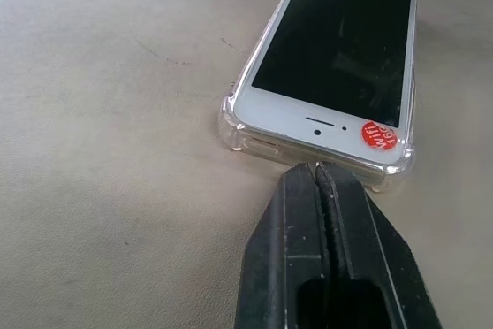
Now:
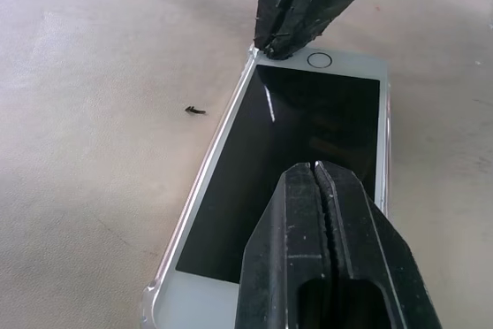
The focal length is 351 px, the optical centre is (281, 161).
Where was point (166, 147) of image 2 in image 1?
[190, 9]
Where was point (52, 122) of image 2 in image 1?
out of view
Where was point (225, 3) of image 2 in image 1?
out of view
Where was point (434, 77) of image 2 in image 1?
out of view
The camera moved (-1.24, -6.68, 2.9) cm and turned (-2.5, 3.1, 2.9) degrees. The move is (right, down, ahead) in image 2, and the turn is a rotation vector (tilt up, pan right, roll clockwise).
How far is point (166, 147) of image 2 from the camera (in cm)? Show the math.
In image 1: (190, 9)
Lens distortion: small
Without the rotation = (190, 9) rotated by (2.5, -3.1, -2.9) degrees = (159, -7)
Disparity in y = -7 − 147 = -154 px
Pixels from centre = -7 − 161 = -168 px
Depth = (focal length × move down − pixels from centre × move ahead) / disparity = (351 × (-6.68) − (-168) × 2.9) / (-154) = (-2344.68 − (-487.2)) / (-154) = -1857.48 / (-154) = 12.1 cm
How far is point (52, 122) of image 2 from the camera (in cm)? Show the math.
In image 1: out of view, so can't triangulate
Estimated depth ≈ 11.8 cm
